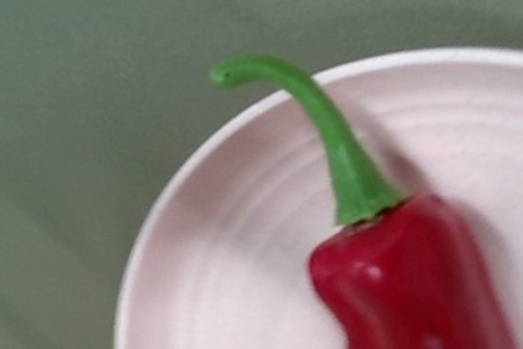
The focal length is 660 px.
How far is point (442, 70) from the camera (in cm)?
14.9
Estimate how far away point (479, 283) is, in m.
0.17
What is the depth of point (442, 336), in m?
0.15
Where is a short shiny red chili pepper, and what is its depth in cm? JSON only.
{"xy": [401, 276], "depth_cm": 15.1}
